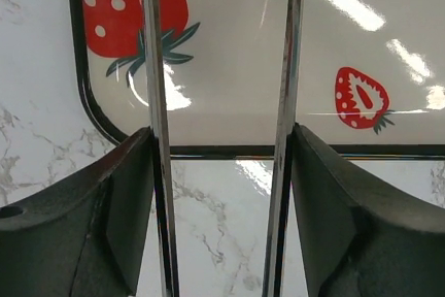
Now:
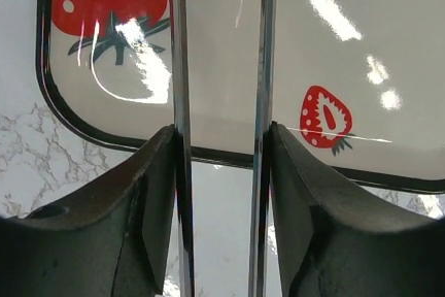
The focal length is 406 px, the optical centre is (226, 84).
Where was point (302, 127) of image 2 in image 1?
[339, 111]
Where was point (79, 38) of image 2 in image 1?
[114, 59]
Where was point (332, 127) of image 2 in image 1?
[369, 106]
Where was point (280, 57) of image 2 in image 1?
[304, 45]
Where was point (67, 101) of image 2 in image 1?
[111, 120]
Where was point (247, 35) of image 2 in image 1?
[268, 29]
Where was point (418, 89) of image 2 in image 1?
out of view
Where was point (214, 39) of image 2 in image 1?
[238, 39]
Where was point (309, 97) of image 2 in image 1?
[340, 80]
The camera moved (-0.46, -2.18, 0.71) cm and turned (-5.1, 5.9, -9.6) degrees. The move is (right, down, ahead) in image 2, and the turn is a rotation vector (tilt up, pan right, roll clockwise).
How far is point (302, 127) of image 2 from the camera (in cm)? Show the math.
Match in image 1: (339, 111)
Lens distortion: small
Corrected for the turn = (339, 111) rotated by (5.1, -5.9, 9.6) degrees = (292, 89)
Disparity in y = 89 − 127 = -38 px
Pixels from centre = 89 − 84 = 5 px
Depth = (focal length × move down − pixels from centre × move ahead) / disparity = (406 × (-2.18) − 5 × 0.71) / (-38) = (-885.08 − 3.55) / (-38) = -888.63 / (-38) = 23.4 cm
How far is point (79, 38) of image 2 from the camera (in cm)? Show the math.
Match in image 1: (114, 59)
Lens distortion: small
Corrected for the turn = (114, 59) rotated by (5.1, -5.9, 9.6) degrees = (75, -2)
Disparity in y = -2 − 38 = -40 px
Pixels from centre = -2 − 84 = -86 px
Depth = (focal length × move down − pixels from centre × move ahead) / disparity = (406 × (-2.18) − (-86) × 0.71) / (-40) = (-885.08 − (-61.06)) / (-40) = -824.02 / (-40) = 20.6 cm
